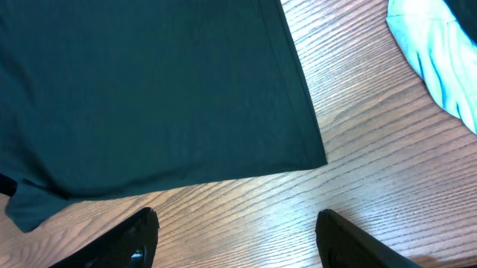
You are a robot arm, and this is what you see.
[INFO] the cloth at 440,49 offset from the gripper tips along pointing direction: 15.8 cm
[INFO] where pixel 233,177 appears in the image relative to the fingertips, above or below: above
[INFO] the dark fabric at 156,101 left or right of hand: left
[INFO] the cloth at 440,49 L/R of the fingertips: right
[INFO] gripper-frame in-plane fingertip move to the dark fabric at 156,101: left by 10.9 cm, down by 2.6 cm
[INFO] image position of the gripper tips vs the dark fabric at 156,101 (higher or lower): lower
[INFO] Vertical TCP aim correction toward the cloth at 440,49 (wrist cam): up
